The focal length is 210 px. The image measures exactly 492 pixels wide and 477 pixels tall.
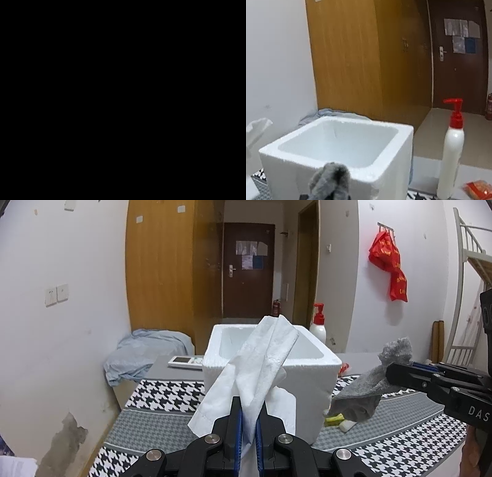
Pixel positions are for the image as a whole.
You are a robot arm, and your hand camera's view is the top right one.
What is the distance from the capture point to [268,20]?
1.25 meters

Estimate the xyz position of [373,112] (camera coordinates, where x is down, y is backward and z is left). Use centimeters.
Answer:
(9.4, -157.3, -3.3)

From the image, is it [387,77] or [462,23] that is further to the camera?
[462,23]

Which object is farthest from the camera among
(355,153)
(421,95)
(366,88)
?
(421,95)

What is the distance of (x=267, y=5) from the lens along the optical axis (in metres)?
1.24

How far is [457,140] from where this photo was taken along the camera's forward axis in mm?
357

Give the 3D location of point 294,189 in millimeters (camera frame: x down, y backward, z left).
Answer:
(113, -238, 94)

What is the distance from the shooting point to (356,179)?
19.6 centimetres

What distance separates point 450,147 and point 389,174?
0.18 m

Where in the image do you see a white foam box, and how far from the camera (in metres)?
(367, 178), 0.196 metres

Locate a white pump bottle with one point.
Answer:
(452, 161)

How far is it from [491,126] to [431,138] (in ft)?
3.98

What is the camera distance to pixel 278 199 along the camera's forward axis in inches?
10.30

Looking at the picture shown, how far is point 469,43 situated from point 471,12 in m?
0.56

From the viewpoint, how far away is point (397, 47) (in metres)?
1.79

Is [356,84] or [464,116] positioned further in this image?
[464,116]

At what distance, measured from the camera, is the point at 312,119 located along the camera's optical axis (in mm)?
1599

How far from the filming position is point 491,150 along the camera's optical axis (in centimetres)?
214.8

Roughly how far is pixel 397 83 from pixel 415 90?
30.57 inches

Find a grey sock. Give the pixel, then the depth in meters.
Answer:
[329,199], 0.100 meters
